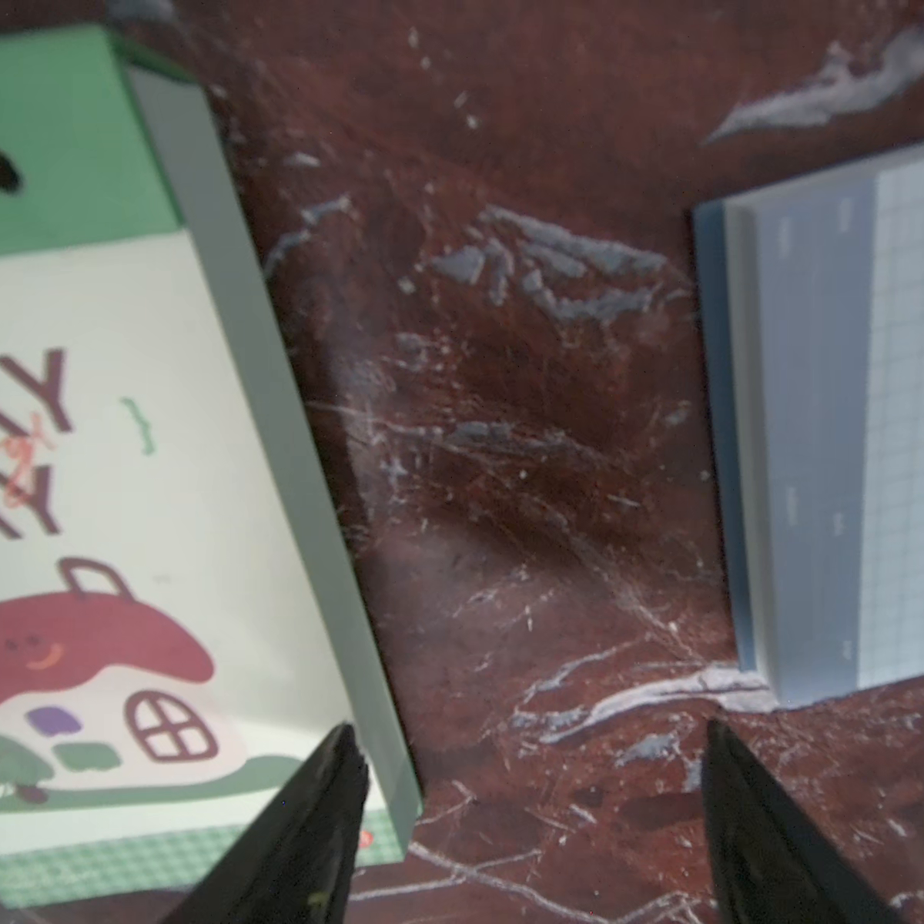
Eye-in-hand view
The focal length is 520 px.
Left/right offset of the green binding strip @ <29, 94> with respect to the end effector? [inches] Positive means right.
-2.1
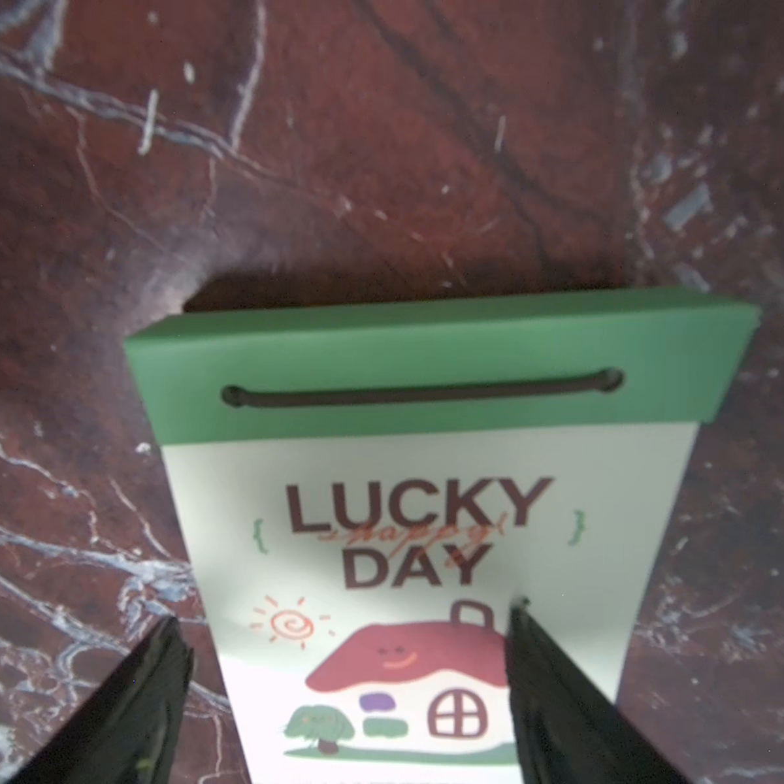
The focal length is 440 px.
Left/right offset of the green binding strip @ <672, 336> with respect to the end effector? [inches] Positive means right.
+1.9
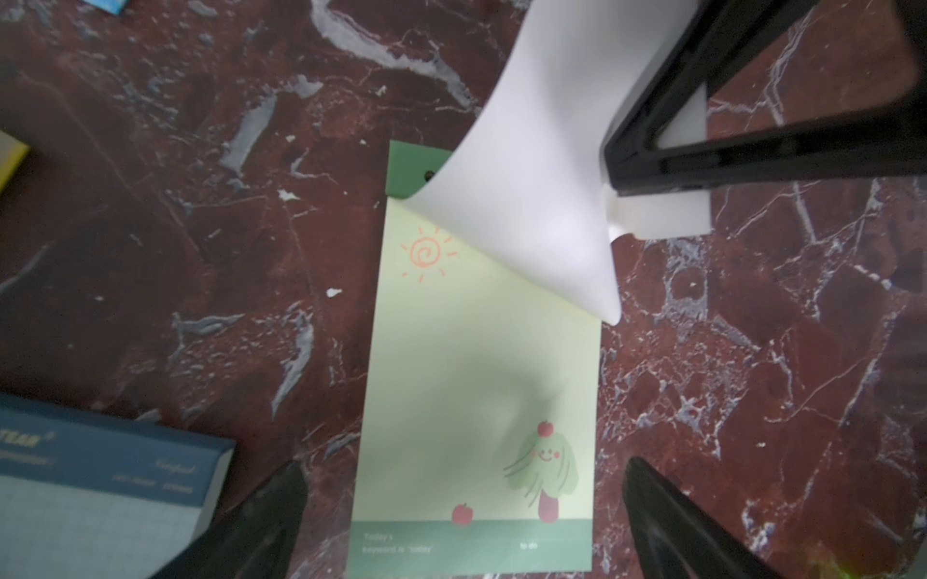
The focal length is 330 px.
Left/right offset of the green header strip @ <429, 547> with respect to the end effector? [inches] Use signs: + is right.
-0.4
